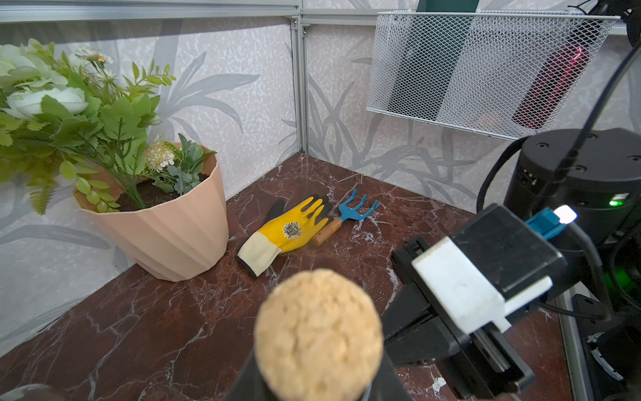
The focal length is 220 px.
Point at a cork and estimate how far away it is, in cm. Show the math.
Position in the image: (319, 333)
Edges: (253, 334), (382, 334)
Size in pixels = 382 - 253 = 129 px
Actual size ≈ 3.9 cm
Distance = focal length · actual size / size in pixels = 220 · 3.9 / 129 = 6.7 cm
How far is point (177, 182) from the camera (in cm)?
38.4
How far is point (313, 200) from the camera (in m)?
0.549
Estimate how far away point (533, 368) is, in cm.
32.6
